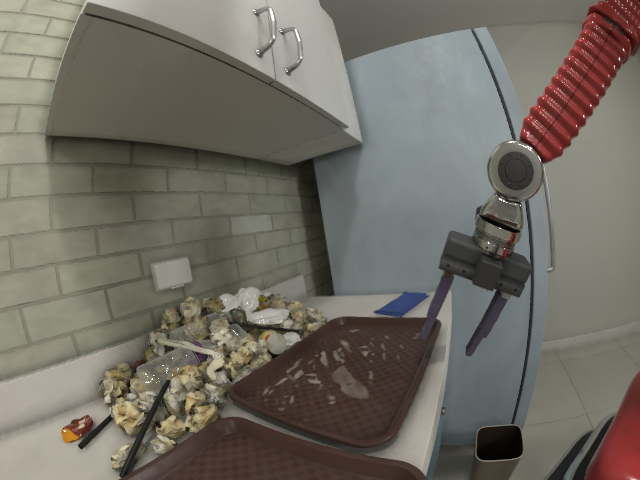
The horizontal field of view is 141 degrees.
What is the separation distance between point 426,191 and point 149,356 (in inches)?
37.35

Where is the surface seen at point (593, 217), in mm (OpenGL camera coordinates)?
(1917, 158, -1098)

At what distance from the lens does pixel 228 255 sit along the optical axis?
0.770 metres

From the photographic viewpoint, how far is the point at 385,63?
84.4 cm

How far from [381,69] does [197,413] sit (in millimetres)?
1168

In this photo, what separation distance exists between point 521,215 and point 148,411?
0.601m

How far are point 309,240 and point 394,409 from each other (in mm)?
932

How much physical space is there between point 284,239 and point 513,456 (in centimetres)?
135.9

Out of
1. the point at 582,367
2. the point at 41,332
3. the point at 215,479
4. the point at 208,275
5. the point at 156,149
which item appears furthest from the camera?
the point at 582,367

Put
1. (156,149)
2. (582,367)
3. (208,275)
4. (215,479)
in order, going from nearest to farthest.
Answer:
1. (215,479)
2. (156,149)
3. (208,275)
4. (582,367)

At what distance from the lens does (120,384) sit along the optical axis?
35.9cm

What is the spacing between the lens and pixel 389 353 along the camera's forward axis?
48.2 centimetres

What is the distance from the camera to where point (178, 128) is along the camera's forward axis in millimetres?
528

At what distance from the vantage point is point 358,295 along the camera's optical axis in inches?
40.18

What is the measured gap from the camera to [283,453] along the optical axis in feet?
0.818

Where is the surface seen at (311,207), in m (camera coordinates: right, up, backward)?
(-0.041, 0.156, -1.244)

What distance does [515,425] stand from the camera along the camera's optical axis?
2.135ft

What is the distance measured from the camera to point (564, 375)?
1002 mm

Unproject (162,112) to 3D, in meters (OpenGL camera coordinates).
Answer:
(-0.331, 0.268, -0.433)

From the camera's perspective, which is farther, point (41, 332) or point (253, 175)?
point (253, 175)

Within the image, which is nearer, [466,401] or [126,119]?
[126,119]

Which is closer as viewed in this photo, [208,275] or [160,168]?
[160,168]

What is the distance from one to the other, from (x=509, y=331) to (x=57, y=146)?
142.8 centimetres
